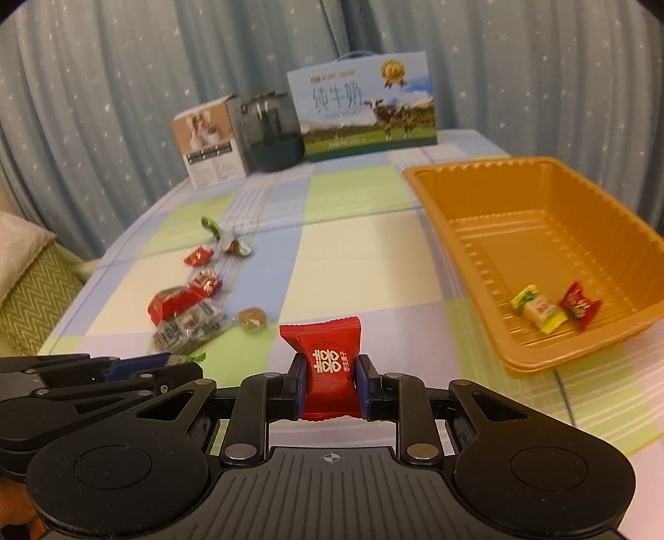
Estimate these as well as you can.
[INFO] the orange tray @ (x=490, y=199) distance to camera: 32.9 cm
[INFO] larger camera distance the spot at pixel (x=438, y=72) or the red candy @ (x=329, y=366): the spot at pixel (x=438, y=72)
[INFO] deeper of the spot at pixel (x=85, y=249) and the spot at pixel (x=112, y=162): the spot at pixel (x=85, y=249)
